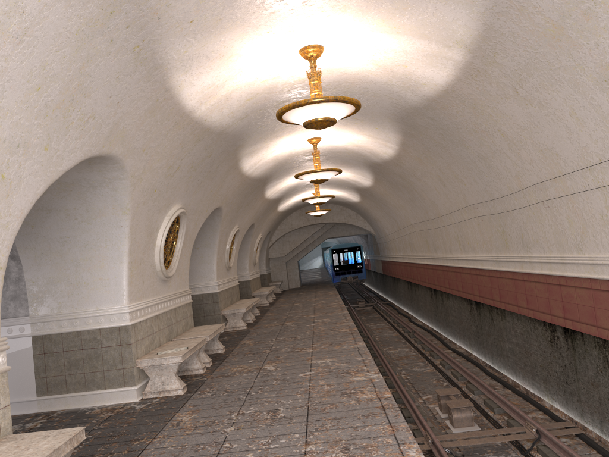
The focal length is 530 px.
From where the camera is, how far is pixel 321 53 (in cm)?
623

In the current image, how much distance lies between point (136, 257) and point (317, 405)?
10.5 feet

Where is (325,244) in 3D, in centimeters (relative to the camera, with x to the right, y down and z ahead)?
(250, 192, 6430)

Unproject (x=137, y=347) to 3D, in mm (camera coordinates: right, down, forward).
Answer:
(-2206, 1577, 6975)

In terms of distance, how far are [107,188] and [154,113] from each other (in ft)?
3.84

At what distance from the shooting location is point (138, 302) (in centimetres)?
716

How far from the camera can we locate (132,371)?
6.76 meters

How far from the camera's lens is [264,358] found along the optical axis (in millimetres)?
8677

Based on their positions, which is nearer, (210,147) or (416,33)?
(416,33)

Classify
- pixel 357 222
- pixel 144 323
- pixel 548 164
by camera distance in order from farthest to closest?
pixel 357 222
pixel 144 323
pixel 548 164

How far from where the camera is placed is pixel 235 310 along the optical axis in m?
12.8

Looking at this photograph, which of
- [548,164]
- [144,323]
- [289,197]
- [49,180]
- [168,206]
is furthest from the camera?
[289,197]

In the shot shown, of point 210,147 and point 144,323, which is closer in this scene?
point 144,323

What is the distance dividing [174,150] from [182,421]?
3.39 metres

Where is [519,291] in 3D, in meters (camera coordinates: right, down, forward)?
(3.37, 0.99, 8.28)

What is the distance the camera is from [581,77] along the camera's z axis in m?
4.68

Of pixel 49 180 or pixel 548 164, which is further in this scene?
pixel 548 164

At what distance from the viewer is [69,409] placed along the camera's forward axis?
671cm

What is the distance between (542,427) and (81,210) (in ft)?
20.4

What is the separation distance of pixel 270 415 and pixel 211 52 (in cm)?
378

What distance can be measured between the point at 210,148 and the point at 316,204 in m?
7.84

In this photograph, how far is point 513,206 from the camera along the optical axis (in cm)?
779

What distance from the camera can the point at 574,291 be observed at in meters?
6.48
